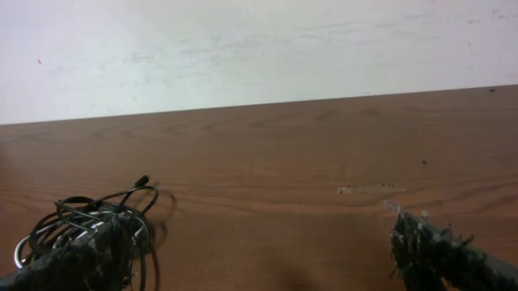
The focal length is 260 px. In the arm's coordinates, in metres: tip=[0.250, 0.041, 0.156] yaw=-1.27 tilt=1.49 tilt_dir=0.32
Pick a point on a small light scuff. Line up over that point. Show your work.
Small light scuff: at (368, 190)
Going straight down, the gripper lands: below the image
Gap right in the image: about 0.115 m
Gap up in the image: about 0.194 m
Image right, in the arm's axes = (cos(yaw), sin(yaw)) = (cos(-1.27), sin(-1.27)) = (0.296, -0.955)
Image up, in the arm's axes = (-sin(yaw), cos(yaw)) = (0.955, 0.296)
Move = gap right * image right + gap up * image up = 0.115 * (0.296, -0.955) + 0.194 * (0.955, 0.296) = (0.219, -0.052) m
Target = tip + move = (0.250, 0.041) + (0.219, -0.052) = (0.469, -0.011) m
Length of the move = sqrt(0.219^2 + (-0.052)^2) = 0.225 m
Lined up already (within 0.02 m)? 0.225 >= 0.02, so no
